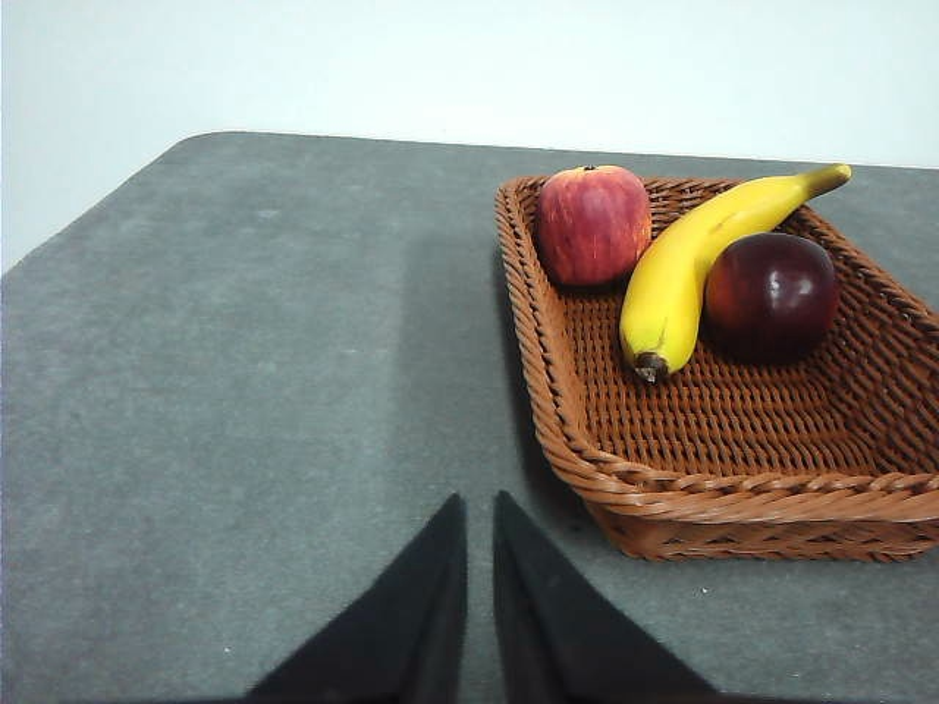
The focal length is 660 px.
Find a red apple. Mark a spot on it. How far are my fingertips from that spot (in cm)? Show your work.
Where the fingertips would meet: pixel (486, 512), depth: about 12.3 cm
Red apple: pixel (594, 213), depth: about 36.4 cm
Ahead = object depth - fingertip depth = 36.4 - 12.3 = 24.1 cm
Right of the fingertips: about 6.1 cm
Down from the fingertips: about -10.6 cm
Distance = sqrt(ahead^2 + right^2 + down^2) = sqrt(24.1^2 + 6.1^2 + (-10.6)^2) = 27.0 cm
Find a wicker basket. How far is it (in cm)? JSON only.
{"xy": [807, 458], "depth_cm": 29.3}
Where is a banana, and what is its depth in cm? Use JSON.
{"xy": [660, 316], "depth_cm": 32.0}
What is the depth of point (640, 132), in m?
0.686
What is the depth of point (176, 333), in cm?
37.0
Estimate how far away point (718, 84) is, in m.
0.662
